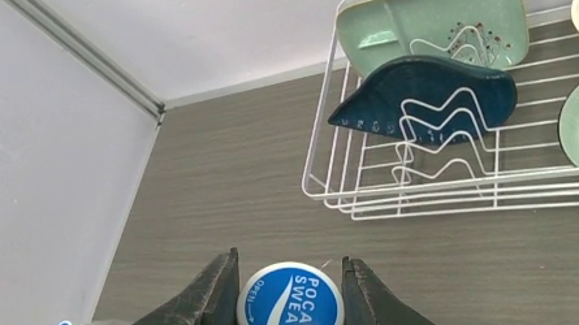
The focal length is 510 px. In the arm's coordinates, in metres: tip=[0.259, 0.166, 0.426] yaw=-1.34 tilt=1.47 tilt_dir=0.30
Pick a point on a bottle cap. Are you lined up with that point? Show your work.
Bottle cap: at (290, 306)
Spot straight below the gripper: (292, 270)
Error right in the picture: about 0.007 m
Error up in the picture: about -0.016 m
Picture right, in the arm's axes = (cos(yaw), sin(yaw)) = (cos(-1.34), sin(-1.34)) = (0.229, -0.973)
Picture up, in the arm's axes = (-sin(yaw), cos(yaw)) = (0.973, 0.229)
Move = error right * picture right + error up * picture up = 0.007 * (0.229, -0.973) + (-0.016) * (0.973, 0.229) = (-0.014, -0.010) m
Goal = tip + move = (0.259, 0.166) + (-0.014, -0.010) = (0.245, 0.156) m
Length of the move = sqrt((-0.014)^2 + (-0.010)^2) = 0.017 m
Lined up (within 0.02 m)? 0.017 < 0.02, so yes
